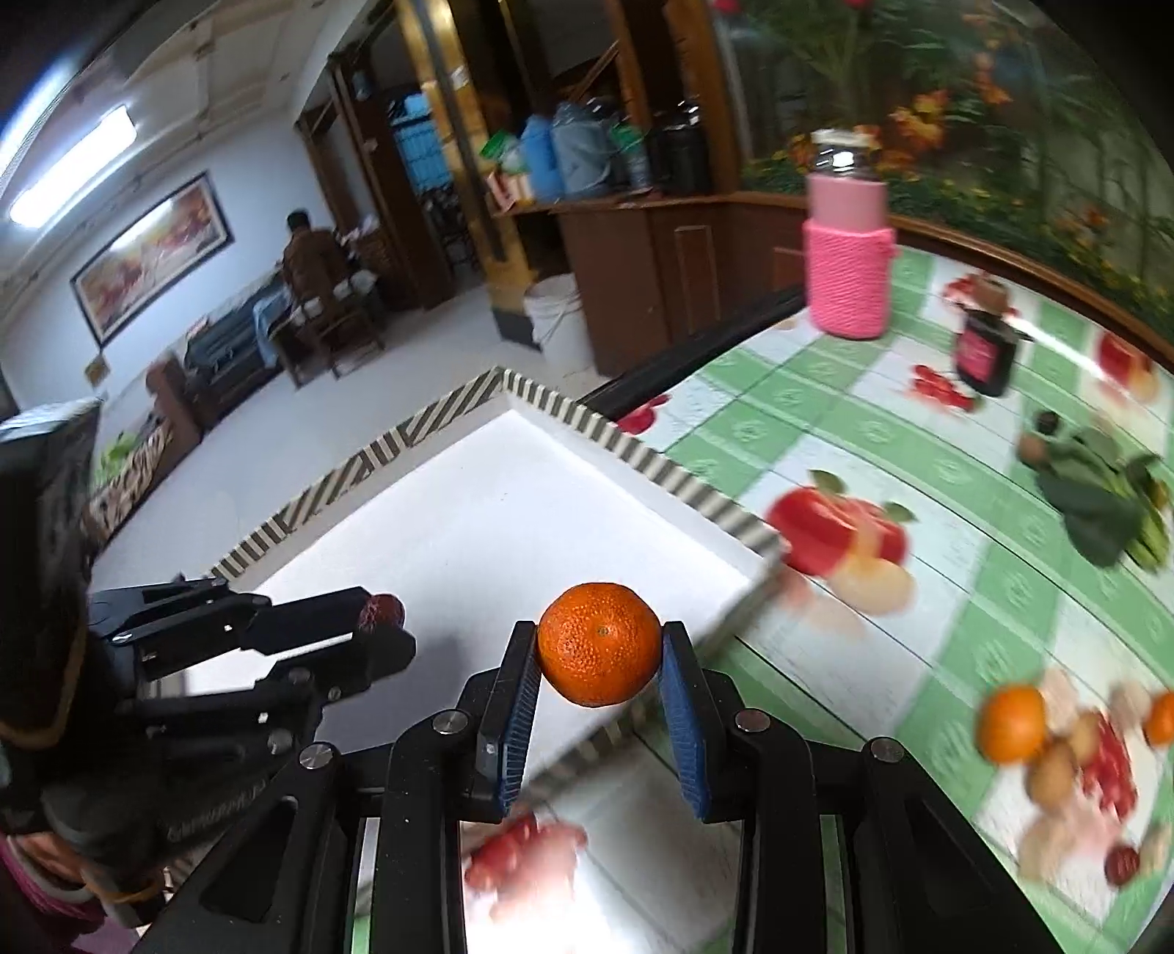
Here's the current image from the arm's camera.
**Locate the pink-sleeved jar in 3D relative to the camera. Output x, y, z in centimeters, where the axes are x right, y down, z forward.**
(21.1, -19.6, 28.9)

